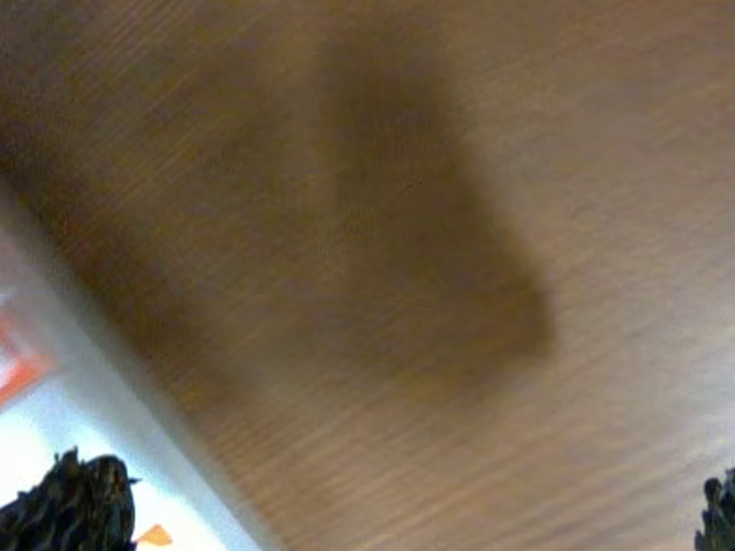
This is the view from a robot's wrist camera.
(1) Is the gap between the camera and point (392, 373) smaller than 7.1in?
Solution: Yes.
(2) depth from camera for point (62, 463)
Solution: Roughly 13.1cm.
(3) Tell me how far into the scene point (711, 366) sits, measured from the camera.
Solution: Roughly 12.4cm.
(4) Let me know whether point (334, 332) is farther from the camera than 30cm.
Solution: No.
